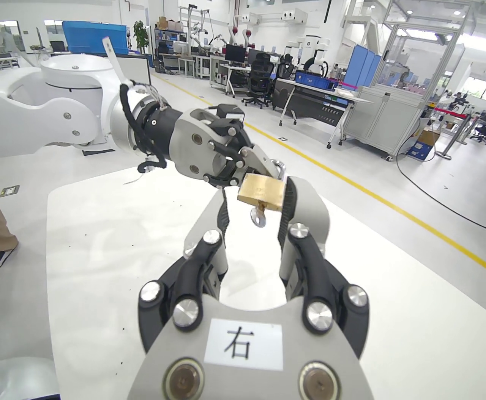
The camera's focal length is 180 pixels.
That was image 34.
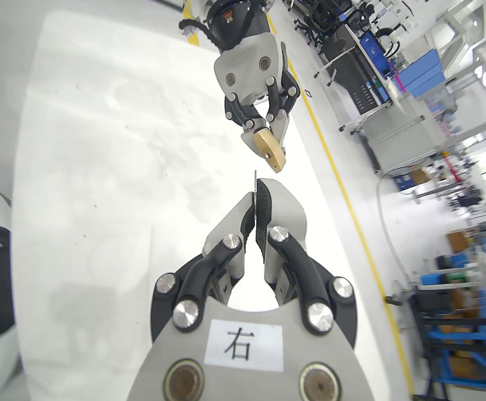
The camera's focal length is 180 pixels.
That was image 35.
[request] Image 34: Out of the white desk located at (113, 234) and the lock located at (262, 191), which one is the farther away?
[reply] the white desk
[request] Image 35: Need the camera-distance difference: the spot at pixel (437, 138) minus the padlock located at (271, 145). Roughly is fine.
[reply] 2.0m
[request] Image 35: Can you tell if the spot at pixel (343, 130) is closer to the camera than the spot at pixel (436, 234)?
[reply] yes
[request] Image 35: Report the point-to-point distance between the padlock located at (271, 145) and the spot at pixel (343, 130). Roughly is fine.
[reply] 3.1m
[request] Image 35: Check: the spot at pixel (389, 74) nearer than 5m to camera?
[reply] yes
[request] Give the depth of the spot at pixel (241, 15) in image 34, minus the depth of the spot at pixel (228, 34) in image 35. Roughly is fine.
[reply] 5.6m
